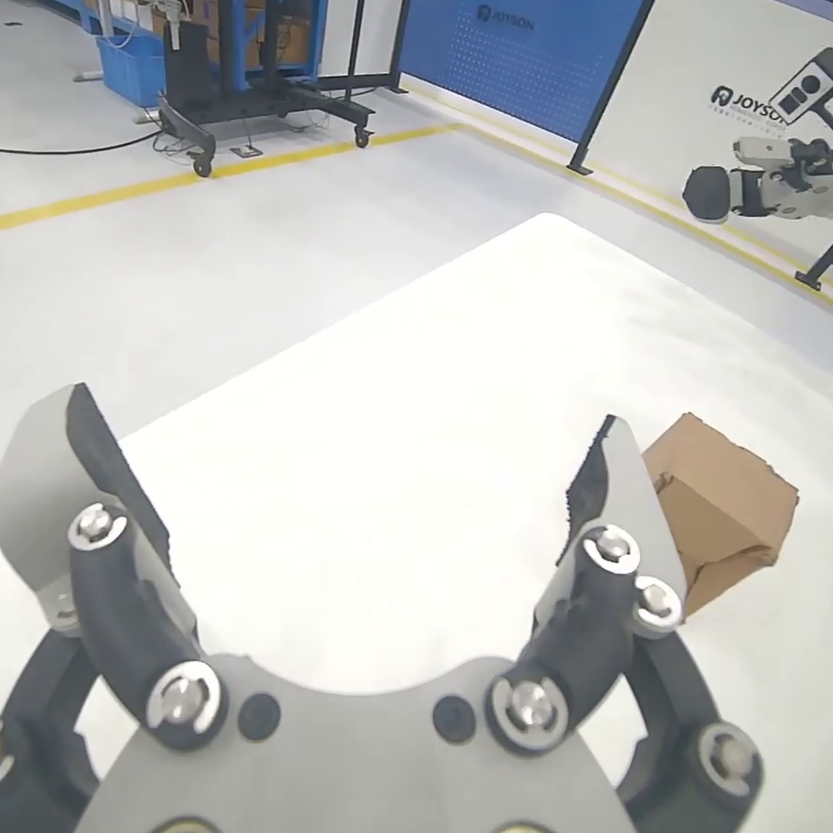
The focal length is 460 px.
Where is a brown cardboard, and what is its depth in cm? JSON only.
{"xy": [729, 512], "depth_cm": 24.4}
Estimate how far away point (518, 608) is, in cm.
26.6
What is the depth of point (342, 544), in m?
0.269
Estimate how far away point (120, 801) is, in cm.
4.8
